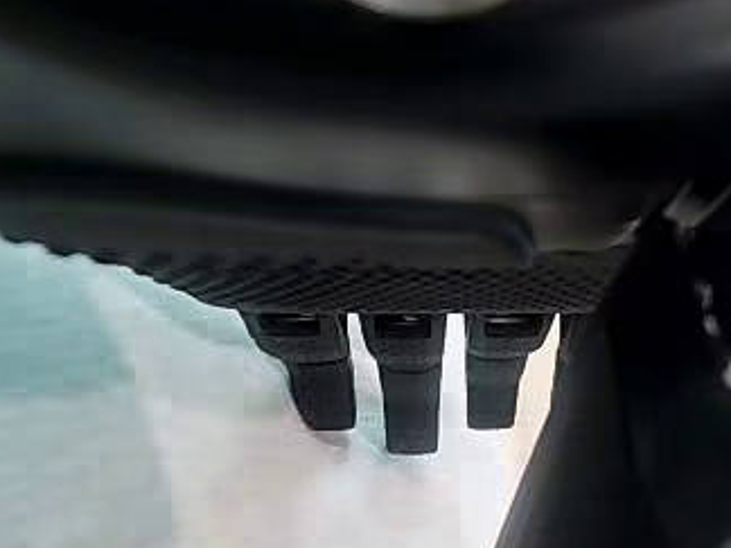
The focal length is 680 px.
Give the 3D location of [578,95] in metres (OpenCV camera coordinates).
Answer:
(0.016, -0.013, 0.052)

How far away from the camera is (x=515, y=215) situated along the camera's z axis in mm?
61

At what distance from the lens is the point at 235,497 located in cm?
13.8

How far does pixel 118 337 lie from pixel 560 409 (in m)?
0.085

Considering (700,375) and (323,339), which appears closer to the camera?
(700,375)

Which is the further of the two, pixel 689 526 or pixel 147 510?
pixel 147 510

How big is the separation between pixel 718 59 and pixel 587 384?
32 mm

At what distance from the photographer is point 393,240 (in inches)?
2.58

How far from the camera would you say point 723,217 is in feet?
0.201

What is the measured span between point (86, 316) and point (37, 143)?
0.219ft

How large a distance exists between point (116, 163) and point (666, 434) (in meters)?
0.052

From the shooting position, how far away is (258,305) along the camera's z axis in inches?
3.77

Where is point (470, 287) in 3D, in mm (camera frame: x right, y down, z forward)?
(13, 2, 85)

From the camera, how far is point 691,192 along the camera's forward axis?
6.0 cm

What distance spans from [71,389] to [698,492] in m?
0.100

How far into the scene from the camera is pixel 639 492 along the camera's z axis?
2.26 inches

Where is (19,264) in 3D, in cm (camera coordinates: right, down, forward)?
(-5.2, 0.0, 11.8)

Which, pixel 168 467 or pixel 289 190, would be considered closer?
pixel 289 190

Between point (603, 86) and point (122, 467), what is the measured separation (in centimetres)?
10.4

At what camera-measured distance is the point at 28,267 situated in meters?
0.119

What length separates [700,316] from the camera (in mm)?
59
